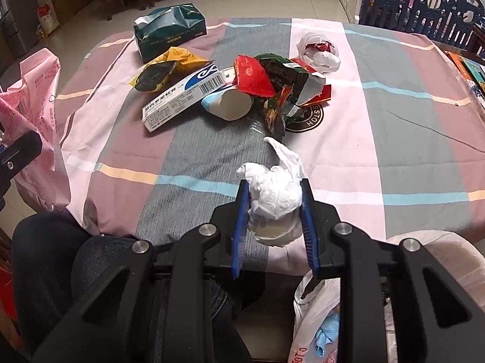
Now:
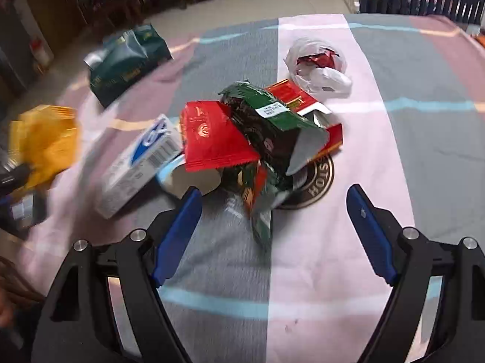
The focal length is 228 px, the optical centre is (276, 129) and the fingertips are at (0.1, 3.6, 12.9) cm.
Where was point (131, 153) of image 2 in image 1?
[185, 83]
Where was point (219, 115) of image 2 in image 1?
[258, 66]
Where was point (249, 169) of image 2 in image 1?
[273, 98]
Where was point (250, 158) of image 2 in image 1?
[273, 95]
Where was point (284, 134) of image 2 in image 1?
[299, 77]
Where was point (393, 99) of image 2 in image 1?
[368, 82]
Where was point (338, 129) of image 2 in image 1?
[328, 88]
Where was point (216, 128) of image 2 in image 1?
[256, 72]
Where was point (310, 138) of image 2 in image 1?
[311, 86]
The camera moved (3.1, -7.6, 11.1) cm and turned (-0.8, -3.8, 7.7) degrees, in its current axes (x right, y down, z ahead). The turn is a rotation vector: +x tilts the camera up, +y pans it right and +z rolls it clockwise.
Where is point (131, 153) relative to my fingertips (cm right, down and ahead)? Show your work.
Match in image 1: (185, 83)
Lens distortion: too large to triangulate
Depth by eye ≈ 20.1 cm
Right of the camera ≈ -15.0 cm
Down from the camera ≈ 2.5 cm
Offset = (right, down, depth) - fingertips = (-15.0, 2.5, 20.1) - (0.1, 3.6, 12.9) = (-15.1, -1.1, 7.2) cm
Would the fingertips close on that exact spot? no
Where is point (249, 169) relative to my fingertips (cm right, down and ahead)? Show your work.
Match in image 1: (273, 98)
Lens distortion: small
Corrected for the turn = (273, 98) rotated by (0.8, 3.8, -7.7) degrees = (284, 94)
Parallax in y = 94 - 169 = -75 px
Pixels from centre = 94 - 129 = -35 px
Depth = (focal length * move down - pixels from centre * move ahead) / parallax = (228 * (-7.6) - (-35) * 11.1) / (-75) = (-1732.8 - (-388.5)) / (-75) = -1344.3 / (-75) = 17.9 cm
Right of the camera = (x - centre x) * depth / focal length = (249 - 276) * 17.9 / 228 = -2.1 cm
Down from the camera = (y - centre y) * depth / focal length = (169 - 129) * 17.9 / 228 = 3.1 cm
Offset = (right, down, depth) - fingertips = (-2.1, 3.1, 17.9) - (0.1, 3.6, 12.9) = (-2.2, -0.5, 5.0) cm
Would the fingertips close on that exact spot? no
